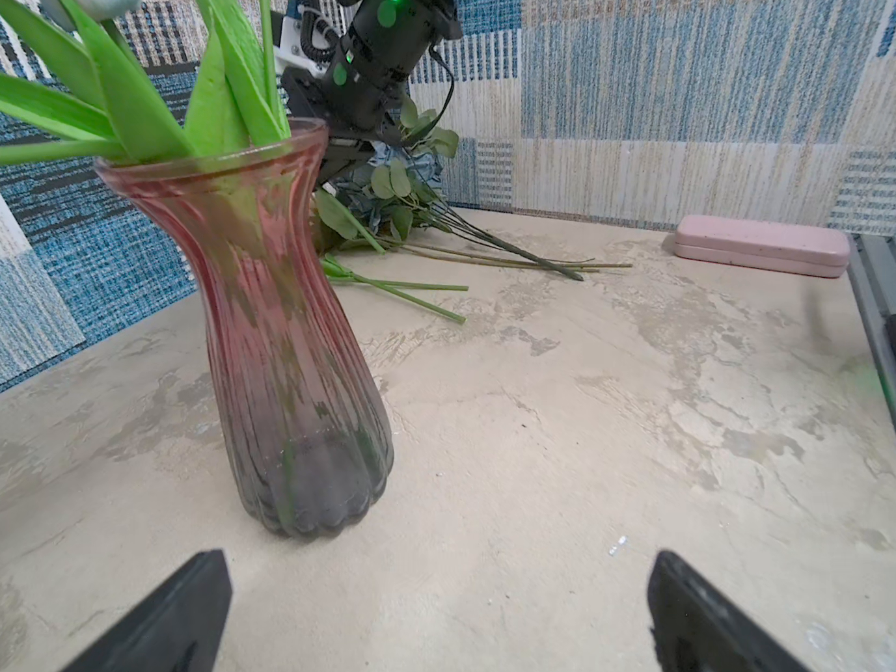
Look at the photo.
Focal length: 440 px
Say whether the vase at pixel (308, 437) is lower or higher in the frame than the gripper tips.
In the frame, the vase at pixel (308, 437) appears higher than the gripper tips.
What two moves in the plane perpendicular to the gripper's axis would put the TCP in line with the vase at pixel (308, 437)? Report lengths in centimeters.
It's 6.7cm to the left and 7.3cm down.
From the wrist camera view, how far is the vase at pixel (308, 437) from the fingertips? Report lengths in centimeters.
Around 16.4cm, I'd say.
